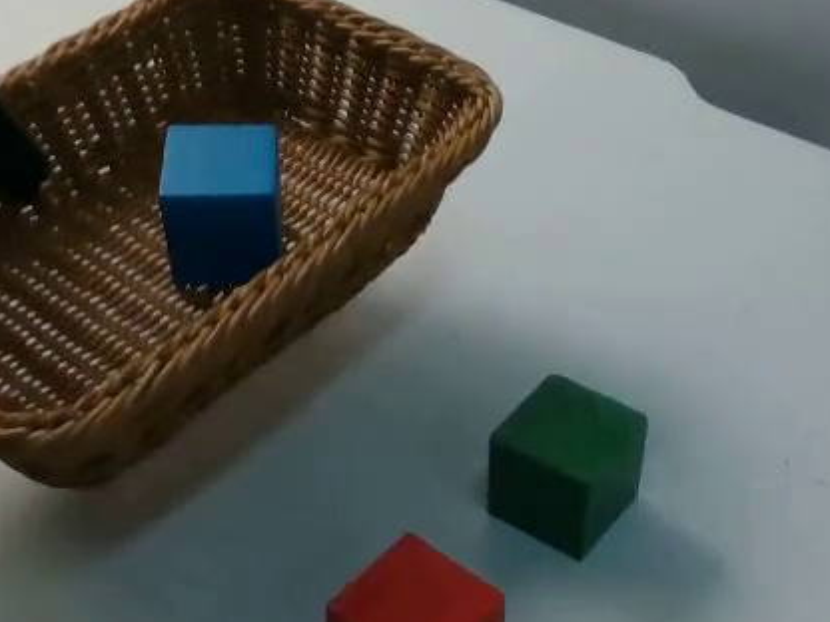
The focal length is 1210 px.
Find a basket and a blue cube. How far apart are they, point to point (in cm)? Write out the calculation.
Basket: at (340, 276), depth ~ 51.0 cm
Blue cube: at (220, 204), depth ~ 52.3 cm
Offset across the image ~ 6.1 cm
Depth offset = 52.3 - 51.0 = 1.3 cm
Straight-line distance = sqrt(offset across the image**2 + depth offset**2) = sqrt(6.1**2 + 1.3**2) = 6.2 cm
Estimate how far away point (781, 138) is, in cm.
75.3
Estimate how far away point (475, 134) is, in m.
0.53
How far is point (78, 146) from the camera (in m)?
0.59
